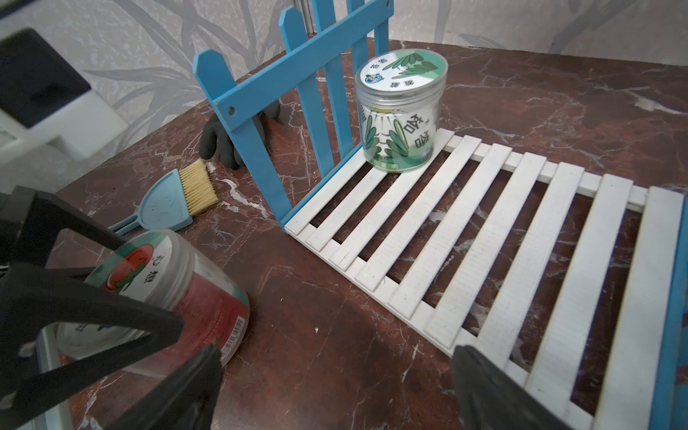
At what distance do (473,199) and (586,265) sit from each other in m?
0.089

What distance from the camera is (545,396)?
14.2cm

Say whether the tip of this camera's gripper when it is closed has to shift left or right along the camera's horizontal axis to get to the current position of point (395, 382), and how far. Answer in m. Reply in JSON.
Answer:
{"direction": "right", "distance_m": 0.042}

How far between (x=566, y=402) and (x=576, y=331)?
42 millimetres

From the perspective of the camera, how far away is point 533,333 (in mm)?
175

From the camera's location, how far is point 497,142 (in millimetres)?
295

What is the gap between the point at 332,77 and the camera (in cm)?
23.2

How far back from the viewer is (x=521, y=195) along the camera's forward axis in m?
0.224

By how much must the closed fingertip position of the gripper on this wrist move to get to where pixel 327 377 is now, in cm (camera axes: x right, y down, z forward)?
(-0.7, 6.4, 8.9)

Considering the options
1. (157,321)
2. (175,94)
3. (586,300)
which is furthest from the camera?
(175,94)

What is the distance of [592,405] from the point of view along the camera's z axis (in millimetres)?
146

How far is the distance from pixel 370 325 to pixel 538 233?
0.510 ft

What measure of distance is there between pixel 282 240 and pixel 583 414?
0.826ft

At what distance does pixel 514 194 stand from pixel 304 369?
0.235 meters

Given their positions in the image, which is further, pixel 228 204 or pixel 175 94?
pixel 175 94

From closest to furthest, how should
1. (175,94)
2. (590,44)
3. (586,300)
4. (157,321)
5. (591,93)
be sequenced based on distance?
(157,321) < (586,300) < (591,93) < (590,44) < (175,94)

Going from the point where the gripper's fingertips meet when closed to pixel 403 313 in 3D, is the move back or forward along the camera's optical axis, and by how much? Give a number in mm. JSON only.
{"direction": "forward", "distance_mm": 88}

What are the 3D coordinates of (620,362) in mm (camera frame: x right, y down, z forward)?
(169, 80, 144)

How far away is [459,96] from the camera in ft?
1.202

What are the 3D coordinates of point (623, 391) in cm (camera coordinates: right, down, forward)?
(16.3, 9.2, 13.7)

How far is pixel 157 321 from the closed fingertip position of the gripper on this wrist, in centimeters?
10.9

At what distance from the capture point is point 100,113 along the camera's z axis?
4.80 inches

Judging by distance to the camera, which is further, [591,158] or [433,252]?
[591,158]

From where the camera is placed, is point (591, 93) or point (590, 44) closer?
point (591, 93)

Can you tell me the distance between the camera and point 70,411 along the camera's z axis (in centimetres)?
20.4

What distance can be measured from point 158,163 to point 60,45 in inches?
9.67

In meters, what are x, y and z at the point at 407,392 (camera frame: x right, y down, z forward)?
(0.050, 0.116, 0.170)
